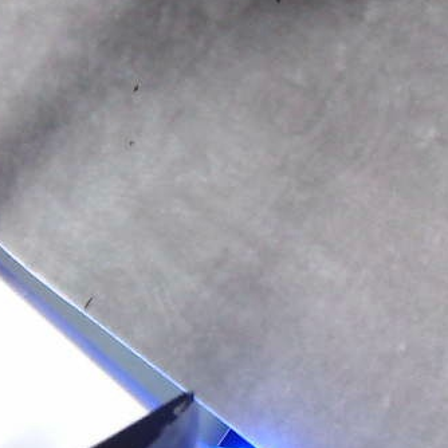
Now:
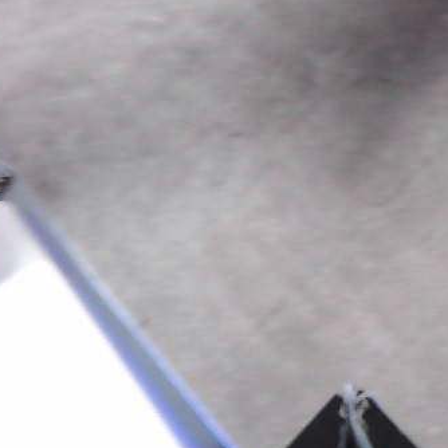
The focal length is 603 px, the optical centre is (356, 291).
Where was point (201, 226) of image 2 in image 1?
[124, 191]
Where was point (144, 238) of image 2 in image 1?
[67, 216]
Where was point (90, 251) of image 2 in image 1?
[15, 242]
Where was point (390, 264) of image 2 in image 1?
[325, 191]
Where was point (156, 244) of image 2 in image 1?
[81, 220]
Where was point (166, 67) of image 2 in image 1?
[49, 30]
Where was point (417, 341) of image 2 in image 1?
[366, 263]
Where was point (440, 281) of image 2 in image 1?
[377, 197]
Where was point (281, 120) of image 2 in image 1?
[181, 62]
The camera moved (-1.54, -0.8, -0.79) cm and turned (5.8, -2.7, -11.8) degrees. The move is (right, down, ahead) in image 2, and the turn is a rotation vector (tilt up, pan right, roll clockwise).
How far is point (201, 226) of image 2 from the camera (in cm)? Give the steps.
Match in image 1: (124, 191)
Lens distortion: small
Corrected for the turn = (124, 191) rotated by (-5.8, 2.7, 11.8) degrees = (177, 213)
Disparity in x = 177 - 201 = -24 px
Pixels from centre = 177 - 356 = -179 px
Depth = (focal length * move right - pixels from centre * move ahead) / disparity = (603 * (-1.54) - (-179) * (-0.79)) / (-24) = (-928.62 - 141.41) / (-24) = -1070.03 / (-24) = 44.6 cm
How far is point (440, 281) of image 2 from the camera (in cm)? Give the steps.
Match in image 1: (377, 197)
Lens distortion: small
Corrected for the turn = (377, 197) rotated by (-5.8, 2.7, 11.8) degrees = (417, 267)
Disparity in x = 417 - 440 = -23 px
Pixels from centre = 417 - 356 = 61 px
Depth = (focal length * move right - pixels from centre * move ahead) / disparity = (603 * (-1.54) - 61 * (-0.79)) / (-23) = (-928.62 - (-48.19)) / (-23) = -880.43 / (-23) = 38.3 cm
